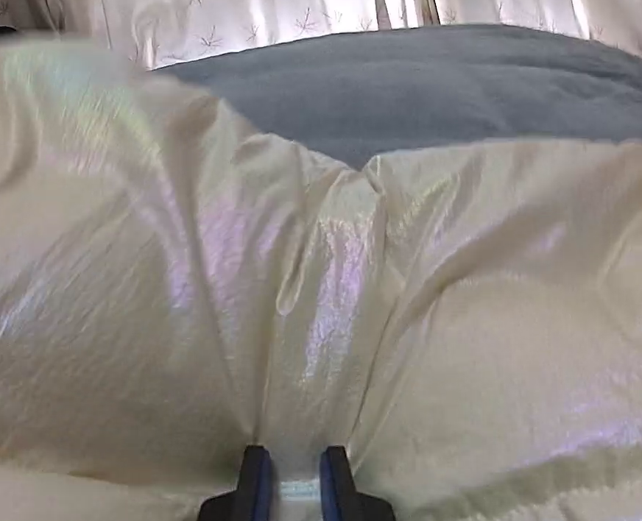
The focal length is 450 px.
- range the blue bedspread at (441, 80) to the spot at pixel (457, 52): 22.8 centimetres
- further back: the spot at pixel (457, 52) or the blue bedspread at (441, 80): the spot at pixel (457, 52)
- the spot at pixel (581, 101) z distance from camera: 54.7 centimetres
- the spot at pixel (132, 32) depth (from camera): 114.2 centimetres
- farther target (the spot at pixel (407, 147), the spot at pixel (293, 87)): the spot at pixel (293, 87)
